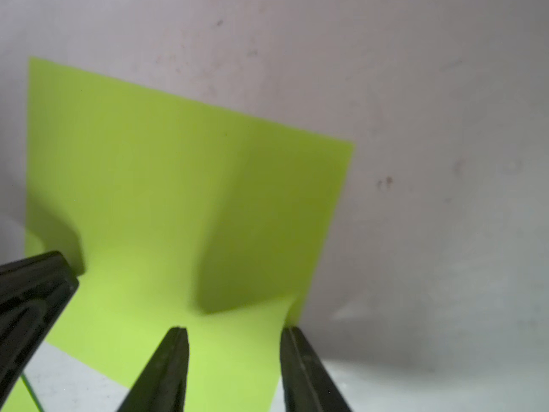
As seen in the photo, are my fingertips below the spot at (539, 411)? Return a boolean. False
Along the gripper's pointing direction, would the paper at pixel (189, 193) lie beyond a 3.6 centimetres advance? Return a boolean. False
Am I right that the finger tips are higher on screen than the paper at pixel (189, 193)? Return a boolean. False
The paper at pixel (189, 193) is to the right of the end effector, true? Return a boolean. False
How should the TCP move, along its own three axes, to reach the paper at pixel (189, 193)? Left 1.5 centimetres, up 4.2 centimetres and forward 1.9 centimetres
